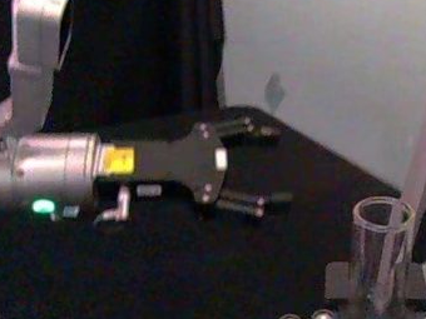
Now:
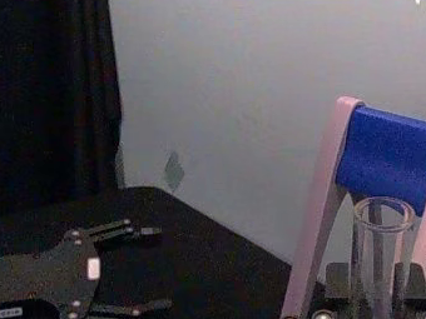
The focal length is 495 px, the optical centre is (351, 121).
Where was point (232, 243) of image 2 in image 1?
[332, 161]
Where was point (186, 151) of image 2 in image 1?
[287, 72]
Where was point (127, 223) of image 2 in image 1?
[247, 122]
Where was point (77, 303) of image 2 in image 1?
[208, 187]
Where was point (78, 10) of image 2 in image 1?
out of view
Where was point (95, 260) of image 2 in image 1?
[222, 153]
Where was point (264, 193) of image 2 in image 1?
[366, 113]
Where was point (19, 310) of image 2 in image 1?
[159, 189]
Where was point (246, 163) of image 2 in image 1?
[348, 83]
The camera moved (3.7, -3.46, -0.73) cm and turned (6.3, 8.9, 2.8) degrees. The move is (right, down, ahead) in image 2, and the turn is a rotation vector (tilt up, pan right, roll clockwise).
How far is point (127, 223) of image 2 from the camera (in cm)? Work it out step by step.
In image 1: (247, 122)
Lens distortion: small
With the camera's turn undone = (247, 122) rotated by (-6.3, -8.9, -2.8) degrees = (164, 185)
Parallax in y = 185 − 223 = -38 px
Pixels from centre = 185 − 121 = 64 px
Depth = (focal length × move down − pixels from centre × move ahead) ÷ parallax = (495 × (-3.46) − 64 × (-0.73)) ÷ (-38) = (-1712.7 − (-46.72)) ÷ (-38) = -1665.98 ÷ (-38) = 43.8 cm
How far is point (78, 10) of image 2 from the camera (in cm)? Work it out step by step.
In image 1: out of view, so can't triangulate
Depth ≈ 88.9 cm
